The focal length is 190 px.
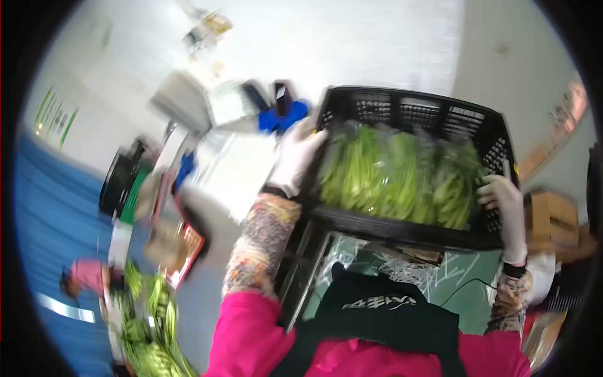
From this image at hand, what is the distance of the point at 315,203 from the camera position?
22.61 inches

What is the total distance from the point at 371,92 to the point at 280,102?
0.37 metres

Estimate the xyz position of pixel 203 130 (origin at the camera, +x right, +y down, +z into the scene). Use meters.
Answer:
(-0.596, -0.348, 0.951)

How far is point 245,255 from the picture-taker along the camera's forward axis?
293mm

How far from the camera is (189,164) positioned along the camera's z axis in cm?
88.7

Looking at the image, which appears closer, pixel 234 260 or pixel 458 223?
pixel 234 260

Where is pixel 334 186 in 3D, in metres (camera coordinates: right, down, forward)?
(0.082, -0.014, 0.580)

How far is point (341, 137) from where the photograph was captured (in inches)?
23.51

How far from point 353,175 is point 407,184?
0.548 feet

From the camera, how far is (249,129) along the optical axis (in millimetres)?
814

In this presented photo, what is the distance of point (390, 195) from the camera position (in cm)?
52.9

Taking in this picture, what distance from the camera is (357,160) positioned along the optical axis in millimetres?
576

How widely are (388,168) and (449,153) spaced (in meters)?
0.22

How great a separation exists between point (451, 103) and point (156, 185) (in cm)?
135.0

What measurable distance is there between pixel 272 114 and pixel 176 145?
75.0 centimetres

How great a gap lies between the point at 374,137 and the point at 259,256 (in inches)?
20.31

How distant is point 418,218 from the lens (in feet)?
1.55

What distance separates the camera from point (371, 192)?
54.3 centimetres

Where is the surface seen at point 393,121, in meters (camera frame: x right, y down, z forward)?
(0.289, -0.235, 0.569)
